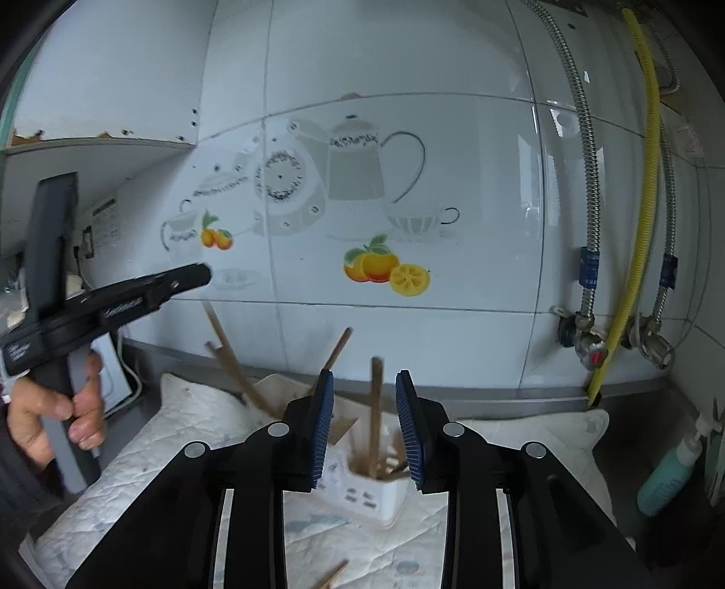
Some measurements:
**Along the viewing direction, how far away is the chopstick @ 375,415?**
7.3 inches

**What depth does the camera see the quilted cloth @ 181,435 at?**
15.2 inches

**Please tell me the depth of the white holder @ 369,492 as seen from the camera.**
9.2 inches

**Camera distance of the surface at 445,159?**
10.1 inches

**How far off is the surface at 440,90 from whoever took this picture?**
9.0 inches

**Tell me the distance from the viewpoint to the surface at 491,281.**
11.4 inches

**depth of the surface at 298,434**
3.2 inches

